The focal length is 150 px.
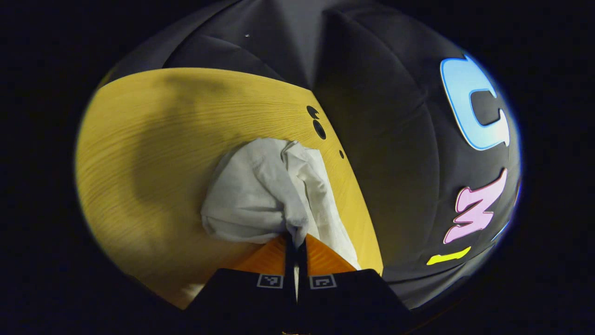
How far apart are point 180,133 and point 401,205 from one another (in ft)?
1.86

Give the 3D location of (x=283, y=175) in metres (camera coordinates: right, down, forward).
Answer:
(-0.013, 0.006, 0.138)

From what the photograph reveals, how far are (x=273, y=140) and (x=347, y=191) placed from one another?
11.09 inches

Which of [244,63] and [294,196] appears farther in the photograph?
[244,63]

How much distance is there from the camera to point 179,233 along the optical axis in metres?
0.07

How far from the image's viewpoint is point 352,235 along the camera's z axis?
0.30 metres

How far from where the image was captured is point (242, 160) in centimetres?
11.8

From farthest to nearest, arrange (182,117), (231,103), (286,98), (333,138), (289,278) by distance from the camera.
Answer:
(333,138) → (286,98) → (231,103) → (182,117) → (289,278)

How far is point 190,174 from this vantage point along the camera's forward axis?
0.09 m

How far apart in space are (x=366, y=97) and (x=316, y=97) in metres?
0.17

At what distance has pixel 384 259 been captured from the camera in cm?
52.7

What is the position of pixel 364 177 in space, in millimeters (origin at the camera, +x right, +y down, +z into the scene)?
(229, 31, 469)

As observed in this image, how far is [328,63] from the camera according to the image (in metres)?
0.32

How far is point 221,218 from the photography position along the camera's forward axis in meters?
0.09

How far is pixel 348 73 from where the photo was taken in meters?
0.31

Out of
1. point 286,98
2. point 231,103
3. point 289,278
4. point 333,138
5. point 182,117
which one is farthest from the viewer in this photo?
point 333,138

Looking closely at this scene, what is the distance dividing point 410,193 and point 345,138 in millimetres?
290

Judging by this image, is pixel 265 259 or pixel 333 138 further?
pixel 333 138

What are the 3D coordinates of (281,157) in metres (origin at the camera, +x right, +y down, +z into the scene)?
(-0.017, -0.016, 0.162)

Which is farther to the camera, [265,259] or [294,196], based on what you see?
[294,196]

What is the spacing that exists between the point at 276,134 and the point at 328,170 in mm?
152

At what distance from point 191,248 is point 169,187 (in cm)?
4.9

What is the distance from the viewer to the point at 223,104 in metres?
0.13
